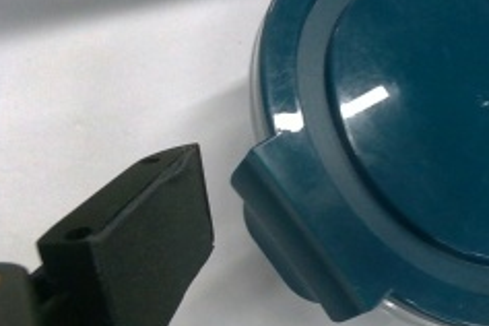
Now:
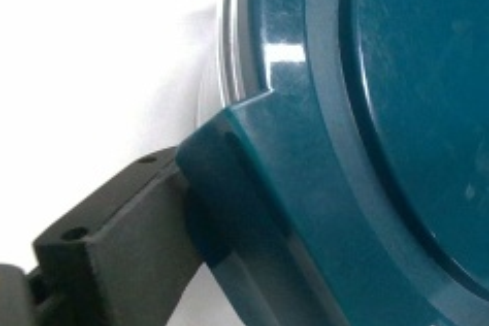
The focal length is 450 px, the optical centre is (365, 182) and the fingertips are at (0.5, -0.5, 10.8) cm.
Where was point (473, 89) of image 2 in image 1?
[442, 108]
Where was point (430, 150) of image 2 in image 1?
[402, 155]
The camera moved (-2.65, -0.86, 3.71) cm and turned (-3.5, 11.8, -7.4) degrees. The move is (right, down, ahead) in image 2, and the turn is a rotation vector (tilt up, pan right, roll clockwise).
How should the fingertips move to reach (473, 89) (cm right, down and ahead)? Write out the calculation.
Match in image 1: (442, 108)
Lens distortion: small
Corrected for the turn = (442, 108) rotated by (3.5, -11.8, 7.4) degrees = (360, 85)
Shift in x = 360 − 473 = -113 px
Pixels from centre = 360 − 365 = -5 px
Depth = (focal length × move right − pixels from centre × move ahead) ÷ shift = (450 × (-2.65) − (-5) × 3.71) ÷ (-113) = (-1192.5 − (-18.55)) ÷ (-113) = -1173.95 ÷ (-113) = 10.4 cm
Right of the camera = (x − centre x) × depth ÷ focal length = (473 − 365) × 10.4 ÷ 450 = 2.5 cm
Down from the camera = (y − centre y) × depth ÷ focal length = (89 − 182) × 10.4 ÷ 450 = -2.1 cm
From the fingertips = (right, down, depth) − fingertips = (2.5, -2.1, 10.4) − (0.5, -0.5, 10.8) = (2.0, -1.6, -0.4) cm
Would closing now pinch that exact spot? maybe
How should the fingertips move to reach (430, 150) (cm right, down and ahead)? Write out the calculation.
Match in image 1: (402, 155)
Lens distortion: small
Corrected for the turn = (402, 155) rotated by (3.5, -11.8, 7.4) degrees = (314, 126)
Shift in x = 314 − 430 = -116 px
Pixels from centre = 314 − 365 = -51 px
Depth = (focal length × move right − pixels from centre × move ahead) ÷ shift = (450 × (-2.65) − (-51) × 3.71) ÷ (-116) = (-1192.5 − (-189.21)) ÷ (-116) = -1003.29 ÷ (-116) = 8.6 cm
Right of the camera = (x − centre x) × depth ÷ focal length = (430 − 365) × 8.6 ÷ 450 = 1.2 cm
Down from the camera = (y − centre y) × depth ÷ focal length = (150 − 182) × 8.6 ÷ 450 = -0.6 cm
From the fingertips = (right, down, depth) − fingertips = (1.2, -0.6, 8.6) − (0.5, -0.5, 10.8) = (0.7, -0.1, -2.2) cm
Would closing now pinch that exact spot? yes
